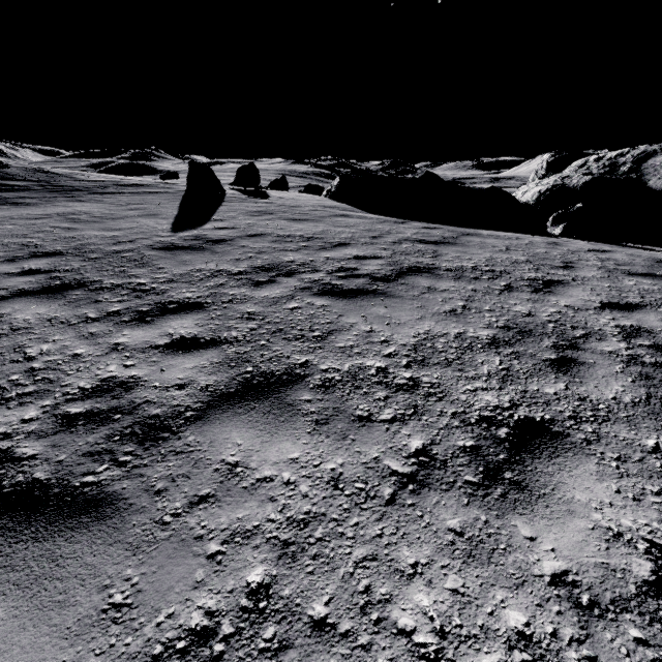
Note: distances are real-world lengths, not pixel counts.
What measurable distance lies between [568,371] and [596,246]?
7511 mm

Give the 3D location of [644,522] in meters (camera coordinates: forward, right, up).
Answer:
(1.93, 1.83, -1.12)

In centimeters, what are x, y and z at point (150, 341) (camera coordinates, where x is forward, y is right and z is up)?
(365, -199, -12)

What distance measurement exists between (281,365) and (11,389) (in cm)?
234

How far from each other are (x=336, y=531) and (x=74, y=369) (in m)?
2.90

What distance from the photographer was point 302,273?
18.9ft

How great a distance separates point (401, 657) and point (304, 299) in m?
3.89

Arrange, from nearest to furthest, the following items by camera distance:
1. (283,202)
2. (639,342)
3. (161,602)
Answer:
(161,602), (639,342), (283,202)

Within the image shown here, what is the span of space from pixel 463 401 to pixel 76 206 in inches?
518

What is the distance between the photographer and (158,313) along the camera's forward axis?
426cm

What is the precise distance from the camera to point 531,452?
93.7 inches

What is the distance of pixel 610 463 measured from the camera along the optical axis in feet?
7.55

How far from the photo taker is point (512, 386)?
10.0ft

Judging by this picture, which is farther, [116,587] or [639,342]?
[639,342]

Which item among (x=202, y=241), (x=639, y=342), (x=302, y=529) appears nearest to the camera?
(x=302, y=529)

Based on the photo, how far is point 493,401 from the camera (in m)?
2.86

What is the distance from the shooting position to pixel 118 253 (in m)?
6.52

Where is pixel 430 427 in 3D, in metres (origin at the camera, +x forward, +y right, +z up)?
(2.58, 0.78, -0.75)

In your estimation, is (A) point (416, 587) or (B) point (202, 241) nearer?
(A) point (416, 587)

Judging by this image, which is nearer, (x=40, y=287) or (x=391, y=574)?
(x=391, y=574)

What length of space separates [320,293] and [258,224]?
5.05m

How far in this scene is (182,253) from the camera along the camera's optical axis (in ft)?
21.7

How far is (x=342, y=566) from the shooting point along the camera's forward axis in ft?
5.59
